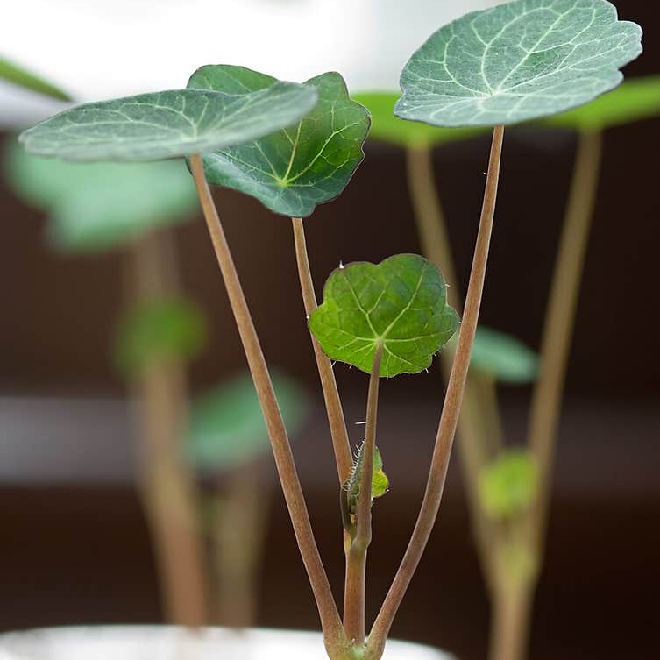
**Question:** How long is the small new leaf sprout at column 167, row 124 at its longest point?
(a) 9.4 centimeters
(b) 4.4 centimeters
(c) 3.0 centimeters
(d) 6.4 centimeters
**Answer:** (b) 4.4 centimeters

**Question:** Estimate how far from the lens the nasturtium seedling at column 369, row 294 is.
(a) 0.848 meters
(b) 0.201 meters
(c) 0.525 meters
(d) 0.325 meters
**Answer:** (d) 0.325 meters

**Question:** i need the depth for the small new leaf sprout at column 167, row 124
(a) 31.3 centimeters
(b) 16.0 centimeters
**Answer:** (a) 31.3 centimeters

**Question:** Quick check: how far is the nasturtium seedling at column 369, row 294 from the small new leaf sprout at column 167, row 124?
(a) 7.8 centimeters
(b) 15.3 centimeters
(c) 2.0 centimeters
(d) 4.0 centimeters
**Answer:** (d) 4.0 centimeters

